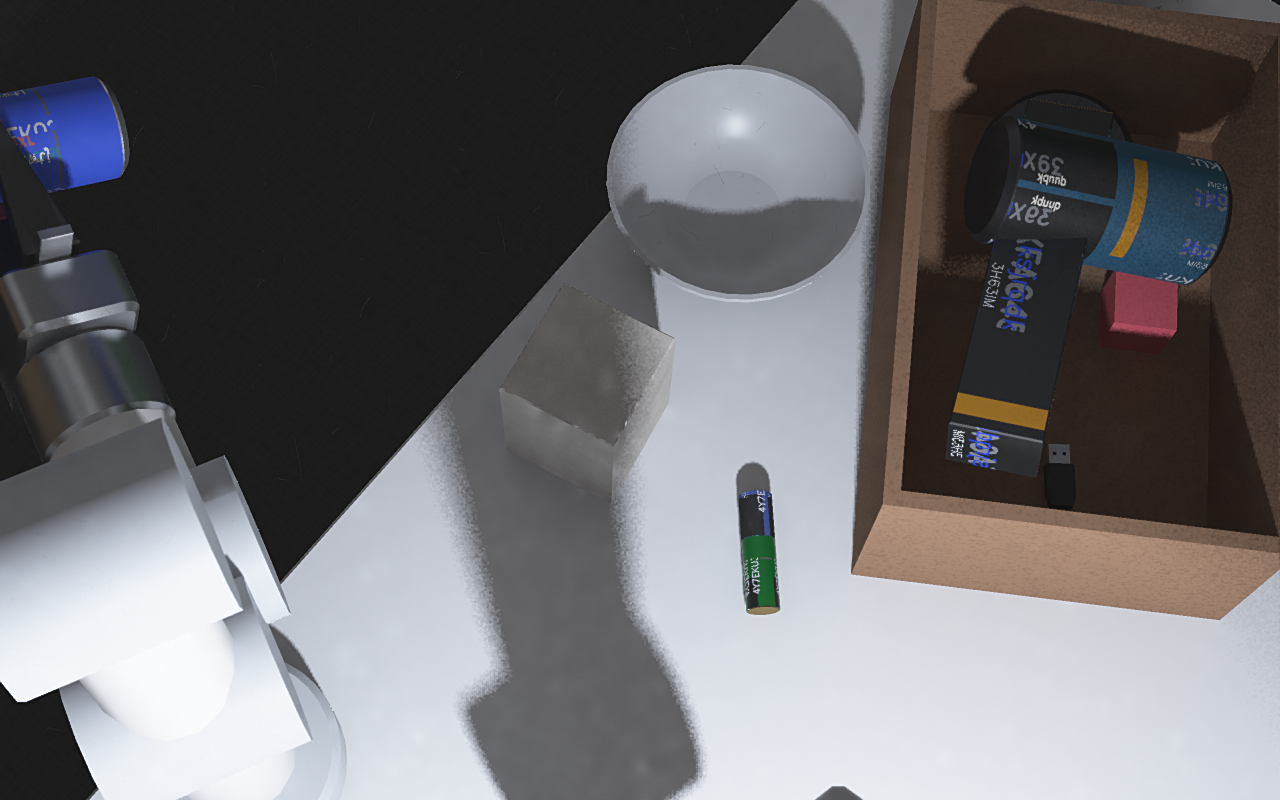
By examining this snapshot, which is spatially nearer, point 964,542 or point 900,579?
point 964,542

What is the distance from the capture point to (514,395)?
0.97 meters

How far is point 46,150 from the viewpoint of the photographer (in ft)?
3.13

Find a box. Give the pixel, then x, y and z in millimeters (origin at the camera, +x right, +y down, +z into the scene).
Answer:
[1020,334], at (187, -32, 942)

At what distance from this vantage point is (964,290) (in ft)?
3.61

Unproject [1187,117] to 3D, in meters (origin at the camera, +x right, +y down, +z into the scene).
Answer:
(0.318, -0.164, 1.116)

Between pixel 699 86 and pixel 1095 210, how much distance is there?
25.5 cm

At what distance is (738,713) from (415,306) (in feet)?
3.02

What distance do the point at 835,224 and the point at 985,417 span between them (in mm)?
209

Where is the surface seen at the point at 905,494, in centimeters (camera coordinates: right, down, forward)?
(12.9, 4.6, 92.9)

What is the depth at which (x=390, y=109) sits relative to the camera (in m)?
1.93

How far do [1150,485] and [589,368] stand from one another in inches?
12.75

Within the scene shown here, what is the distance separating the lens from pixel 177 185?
1.89 m

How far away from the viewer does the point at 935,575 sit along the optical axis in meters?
1.02

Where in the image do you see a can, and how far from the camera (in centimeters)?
(1099,199), 95.8 centimeters

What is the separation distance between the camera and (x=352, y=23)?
196.7 centimetres

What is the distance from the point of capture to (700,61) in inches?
77.20

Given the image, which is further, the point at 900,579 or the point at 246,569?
the point at 900,579

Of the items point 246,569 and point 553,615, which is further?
point 553,615
